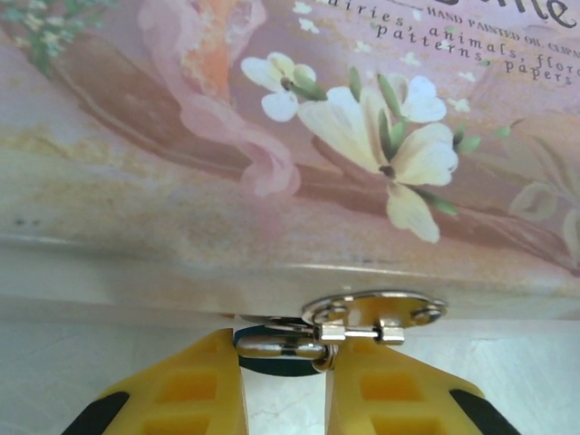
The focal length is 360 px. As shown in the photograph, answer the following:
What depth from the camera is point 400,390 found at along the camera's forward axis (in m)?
0.064

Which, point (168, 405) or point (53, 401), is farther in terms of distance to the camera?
point (53, 401)

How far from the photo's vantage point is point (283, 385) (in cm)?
14.2

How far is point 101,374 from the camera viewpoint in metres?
0.127

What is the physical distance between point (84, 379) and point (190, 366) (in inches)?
3.13

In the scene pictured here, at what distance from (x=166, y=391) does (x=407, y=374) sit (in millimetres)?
45

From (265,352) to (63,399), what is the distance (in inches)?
3.58

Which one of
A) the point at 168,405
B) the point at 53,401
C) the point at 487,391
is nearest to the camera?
the point at 168,405

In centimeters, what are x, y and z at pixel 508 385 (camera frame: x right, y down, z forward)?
(11.2, 8.3, 17.6)

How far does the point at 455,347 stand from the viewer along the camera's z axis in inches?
6.77

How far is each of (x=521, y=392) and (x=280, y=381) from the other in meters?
0.128

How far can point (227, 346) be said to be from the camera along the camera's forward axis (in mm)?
80

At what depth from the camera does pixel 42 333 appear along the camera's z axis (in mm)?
124

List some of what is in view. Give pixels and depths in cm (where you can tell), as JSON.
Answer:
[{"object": "hasp", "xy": [372, 311]}, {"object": "padlock", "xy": [276, 347], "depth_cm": 7.7}]

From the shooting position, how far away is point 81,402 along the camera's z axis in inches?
4.84

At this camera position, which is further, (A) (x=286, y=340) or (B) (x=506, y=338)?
(B) (x=506, y=338)

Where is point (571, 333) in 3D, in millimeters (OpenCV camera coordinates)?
(159, 64, 196)

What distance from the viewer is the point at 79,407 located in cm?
12.2
